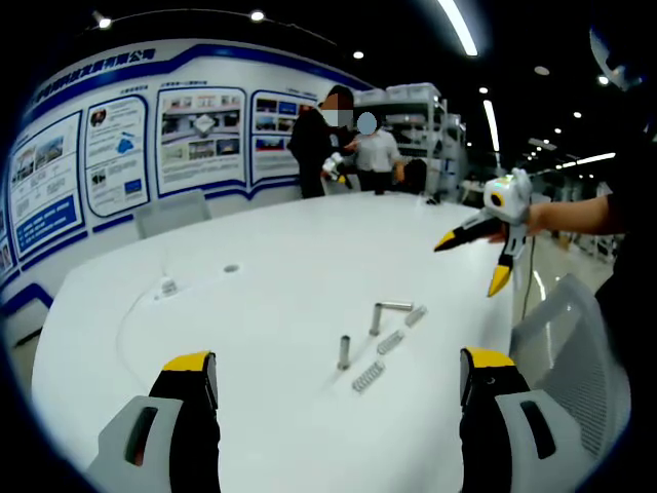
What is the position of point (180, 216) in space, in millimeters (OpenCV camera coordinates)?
(-766, -176, 872)

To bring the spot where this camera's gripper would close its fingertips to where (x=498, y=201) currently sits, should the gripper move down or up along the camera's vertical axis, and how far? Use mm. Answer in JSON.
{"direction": "up", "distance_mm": 135}

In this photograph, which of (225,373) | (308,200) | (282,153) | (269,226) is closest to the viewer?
(225,373)

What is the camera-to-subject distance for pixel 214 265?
1.701ft

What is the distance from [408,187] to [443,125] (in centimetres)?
113.3

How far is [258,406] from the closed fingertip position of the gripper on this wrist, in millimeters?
179

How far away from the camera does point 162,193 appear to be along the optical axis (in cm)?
149.1

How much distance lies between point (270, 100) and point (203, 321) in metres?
2.50

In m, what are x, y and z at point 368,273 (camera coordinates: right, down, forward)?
(0.078, 0.051, 0.504)

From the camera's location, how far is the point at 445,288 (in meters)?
0.45

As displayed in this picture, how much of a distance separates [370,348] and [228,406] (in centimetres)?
21.5

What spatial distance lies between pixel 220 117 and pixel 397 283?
2.23 meters

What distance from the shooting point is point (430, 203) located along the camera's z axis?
4.556ft

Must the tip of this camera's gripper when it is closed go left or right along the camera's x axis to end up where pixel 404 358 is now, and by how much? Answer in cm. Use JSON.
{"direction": "right", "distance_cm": 9.8}

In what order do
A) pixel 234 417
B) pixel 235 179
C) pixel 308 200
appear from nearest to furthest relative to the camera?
1. pixel 234 417
2. pixel 308 200
3. pixel 235 179

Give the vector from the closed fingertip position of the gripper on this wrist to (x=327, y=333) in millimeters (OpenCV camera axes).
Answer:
(-14, 71, 213)

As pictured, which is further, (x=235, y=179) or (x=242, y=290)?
(x=235, y=179)

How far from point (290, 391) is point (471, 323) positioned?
332 millimetres

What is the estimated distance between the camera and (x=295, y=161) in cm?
251.6

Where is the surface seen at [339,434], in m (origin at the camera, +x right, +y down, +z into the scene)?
(0.005, 0.199, 0.175)

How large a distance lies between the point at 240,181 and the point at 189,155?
65.2 centimetres

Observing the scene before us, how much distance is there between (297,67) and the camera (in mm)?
1969

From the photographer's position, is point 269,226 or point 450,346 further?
point 269,226

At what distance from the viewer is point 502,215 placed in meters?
0.27

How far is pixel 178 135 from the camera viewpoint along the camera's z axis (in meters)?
1.40

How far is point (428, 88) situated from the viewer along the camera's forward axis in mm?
1762

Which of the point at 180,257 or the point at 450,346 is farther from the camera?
the point at 180,257
